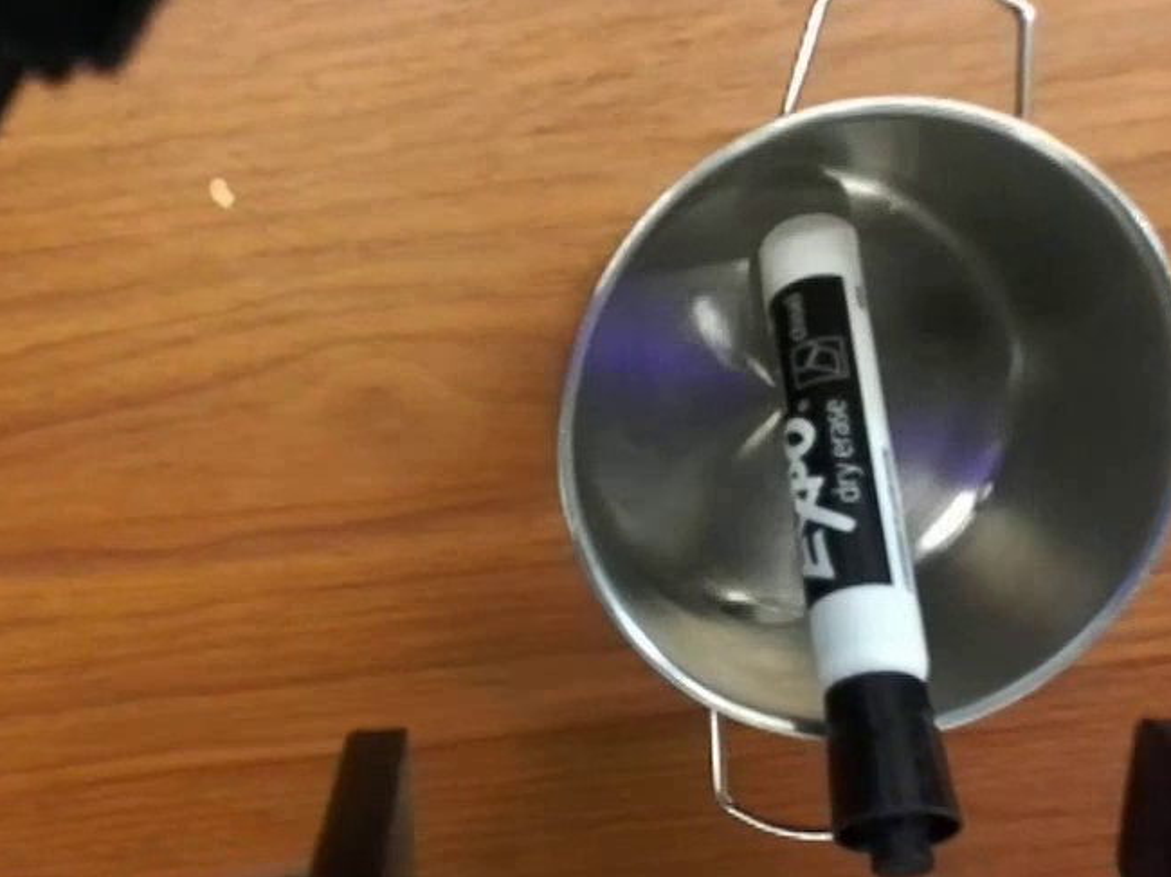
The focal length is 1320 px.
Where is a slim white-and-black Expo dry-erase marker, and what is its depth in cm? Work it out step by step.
Position in the image: (844, 438)
Edges: (799, 555), (912, 540)
Apparent size = √((912 - 799)² + (555 - 540)²) = 114 px
Actual size ≈ 1.9 cm
Depth = focal length · actual size / apparent size = 1320 · 1.9 / 114 = 22.0 cm
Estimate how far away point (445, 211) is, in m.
0.264
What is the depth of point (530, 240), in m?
0.266
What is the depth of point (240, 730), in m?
0.294
